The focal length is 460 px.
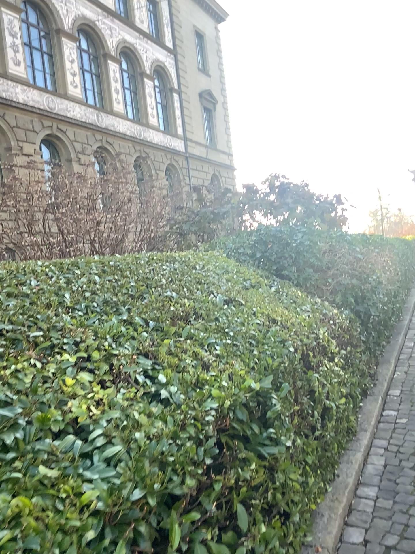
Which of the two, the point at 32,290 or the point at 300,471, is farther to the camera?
the point at 300,471

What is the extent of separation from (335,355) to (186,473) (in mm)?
2130

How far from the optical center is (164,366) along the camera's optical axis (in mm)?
1959

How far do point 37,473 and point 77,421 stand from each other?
25 centimetres

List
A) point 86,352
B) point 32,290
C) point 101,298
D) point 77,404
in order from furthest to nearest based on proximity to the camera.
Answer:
point 101,298 → point 32,290 → point 86,352 → point 77,404

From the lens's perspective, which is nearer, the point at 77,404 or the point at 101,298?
the point at 77,404

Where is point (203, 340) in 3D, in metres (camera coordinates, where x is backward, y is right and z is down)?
(-2.34, -0.02, 0.35)

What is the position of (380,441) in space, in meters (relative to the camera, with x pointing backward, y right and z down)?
(-3.42, 1.30, 1.27)

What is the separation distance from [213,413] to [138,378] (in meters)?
0.34

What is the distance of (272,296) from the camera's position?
3445mm

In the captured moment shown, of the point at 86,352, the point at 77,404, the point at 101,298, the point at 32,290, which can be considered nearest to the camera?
the point at 77,404

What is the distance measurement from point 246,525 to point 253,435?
37 centimetres

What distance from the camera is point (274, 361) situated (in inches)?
95.4

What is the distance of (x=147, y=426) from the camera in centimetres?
151

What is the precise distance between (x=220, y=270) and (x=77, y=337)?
187 cm

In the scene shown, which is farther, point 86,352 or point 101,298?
point 101,298

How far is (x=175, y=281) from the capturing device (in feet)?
10.5

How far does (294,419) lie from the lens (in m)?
2.57

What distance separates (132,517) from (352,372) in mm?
2830

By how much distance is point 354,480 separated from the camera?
2896mm

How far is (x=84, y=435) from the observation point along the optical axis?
1.43m

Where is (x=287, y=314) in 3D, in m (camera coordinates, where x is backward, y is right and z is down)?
(-3.22, 0.57, 0.30)

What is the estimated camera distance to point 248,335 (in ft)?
8.42
